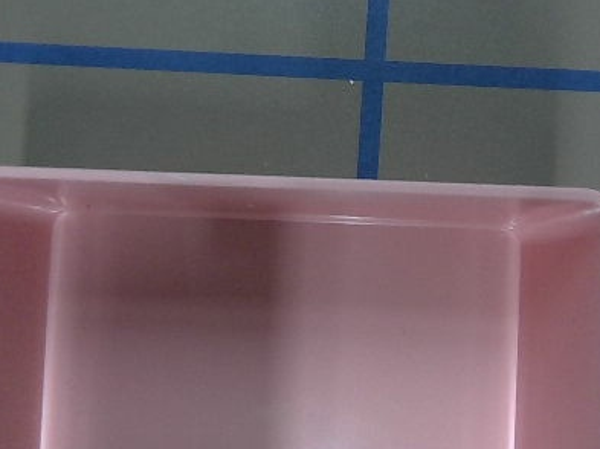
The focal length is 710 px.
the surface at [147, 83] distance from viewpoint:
346mm.
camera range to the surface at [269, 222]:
338mm.
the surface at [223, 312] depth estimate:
339mm.
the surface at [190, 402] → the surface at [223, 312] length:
45mm.
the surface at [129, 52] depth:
346mm.
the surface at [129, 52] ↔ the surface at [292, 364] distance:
170mm.
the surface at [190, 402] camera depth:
339mm.
